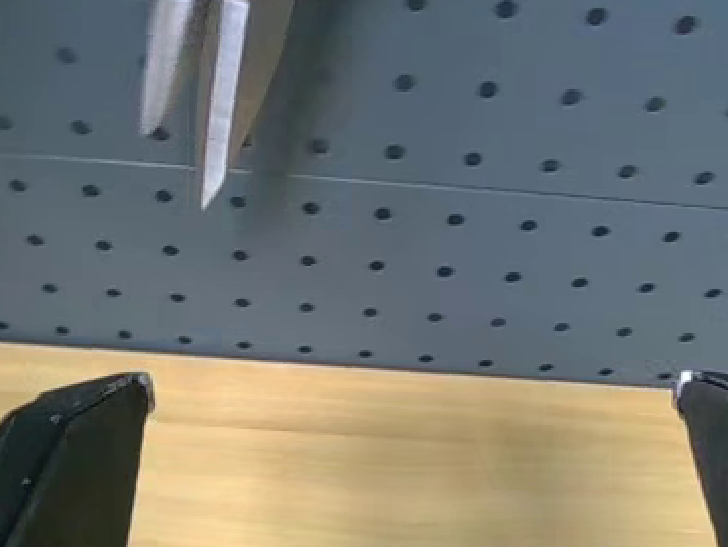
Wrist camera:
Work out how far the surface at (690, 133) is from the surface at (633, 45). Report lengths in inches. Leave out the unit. 1.3
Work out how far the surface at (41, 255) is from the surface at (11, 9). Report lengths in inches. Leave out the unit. 3.6
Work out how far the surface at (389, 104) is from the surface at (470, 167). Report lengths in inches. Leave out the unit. 1.3
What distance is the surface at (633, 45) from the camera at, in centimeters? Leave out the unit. 21.0
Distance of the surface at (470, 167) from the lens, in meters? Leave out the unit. 0.240
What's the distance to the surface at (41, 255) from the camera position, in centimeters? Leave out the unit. 27.6
